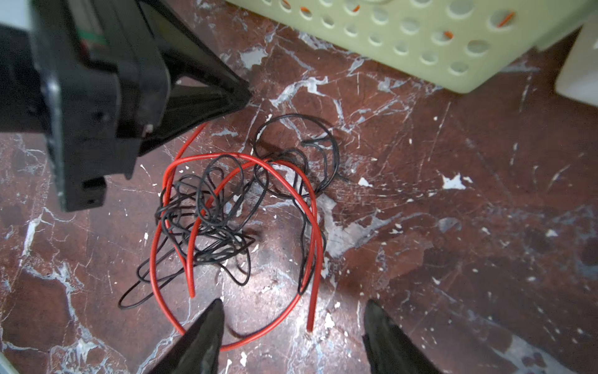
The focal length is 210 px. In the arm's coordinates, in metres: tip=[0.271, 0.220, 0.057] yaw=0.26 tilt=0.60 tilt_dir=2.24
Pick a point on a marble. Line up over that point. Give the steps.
Marble: at (462, 231)
Going straight down, the gripper lands at: (307, 275)
Gap right in the image: about 0.091 m
Gap up in the image: about 0.030 m
Image right, in the arm's axes = (cos(yaw), sin(yaw)) = (cos(0.26), sin(0.26)) = (0.966, 0.257)
Image up, in the arm's axes = (-sin(yaw), cos(yaw)) = (-0.257, 0.966)
Move = gap right * image right + gap up * image up = 0.091 * (0.966, 0.257) + 0.030 * (-0.257, 0.966) = (0.080, 0.052) m
Goal = tip + move = (0.271, 0.220) + (0.080, 0.052) = (0.351, 0.272) m
Length of the move = sqrt(0.080^2 + 0.052^2) = 0.095 m
Lined up before moving (within 0.02 m)? 0.095 >= 0.02, so no
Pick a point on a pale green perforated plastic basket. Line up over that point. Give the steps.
Pale green perforated plastic basket: at (449, 42)
Going straight down, the gripper lands at: (307, 275)
Gap right in the image: about 0.072 m
Gap up in the image: about 0.112 m
Image right, in the arm's axes = (cos(yaw), sin(yaw)) = (cos(0.26), sin(0.26)) = (0.966, 0.257)
Image up, in the arm's axes = (-sin(yaw), cos(yaw)) = (-0.257, 0.966)
Move = gap right * image right + gap up * image up = 0.072 * (0.966, 0.257) + 0.112 * (-0.257, 0.966) = (0.041, 0.127) m
Goal = tip + move = (0.271, 0.220) + (0.041, 0.127) = (0.312, 0.347) m
Length of the move = sqrt(0.041^2 + 0.127^2) = 0.133 m
Lined up before moving (within 0.02 m)? 0.133 >= 0.02, so no
